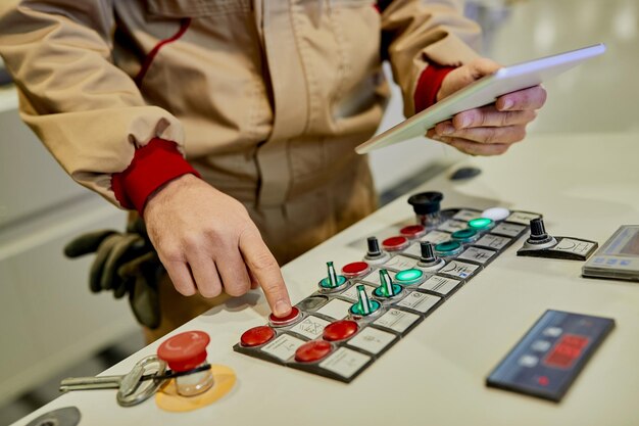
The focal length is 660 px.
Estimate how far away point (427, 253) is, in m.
0.688
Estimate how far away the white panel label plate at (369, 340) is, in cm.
56.7
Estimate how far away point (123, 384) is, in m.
0.569
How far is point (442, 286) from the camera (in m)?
0.646
